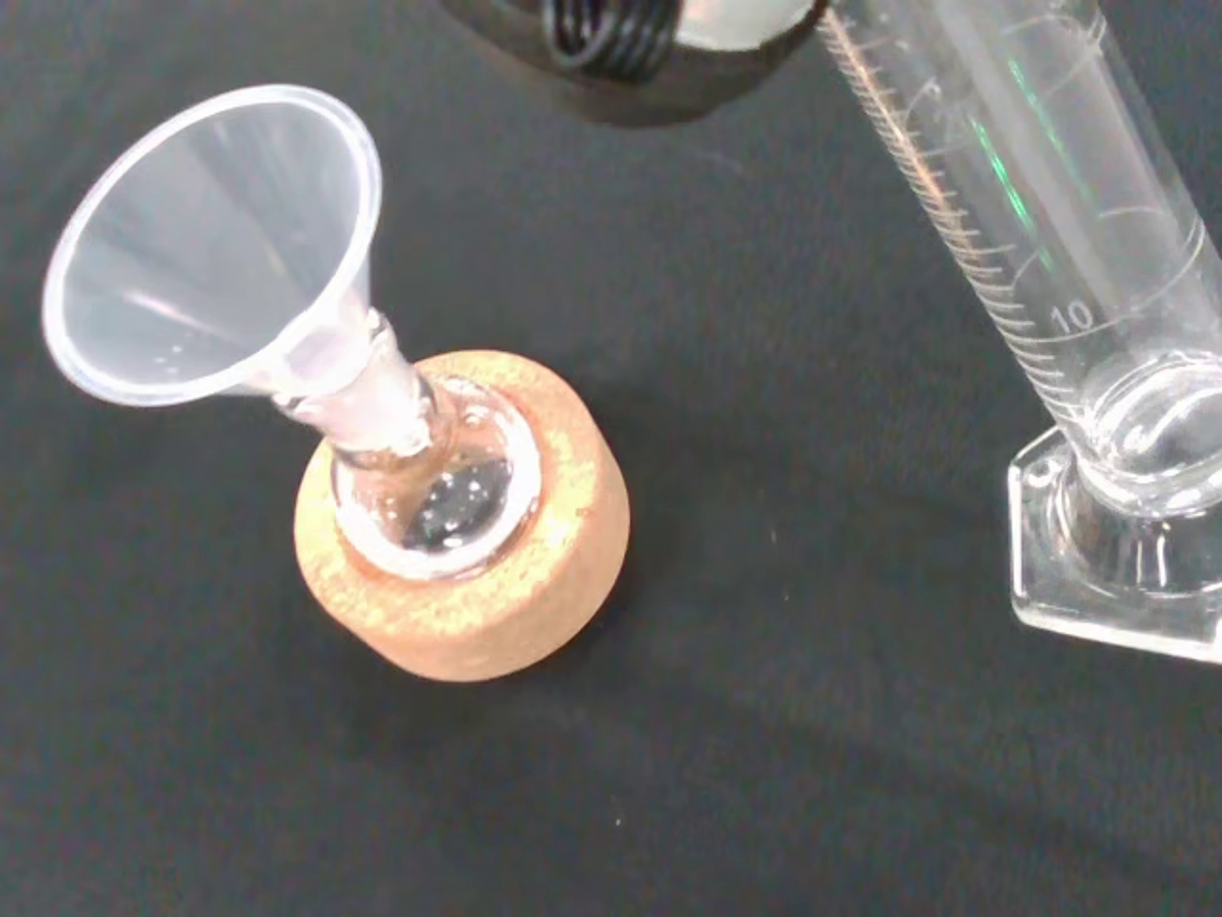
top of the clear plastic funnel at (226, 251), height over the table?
13.2 cm
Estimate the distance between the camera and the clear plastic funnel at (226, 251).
21.8 cm
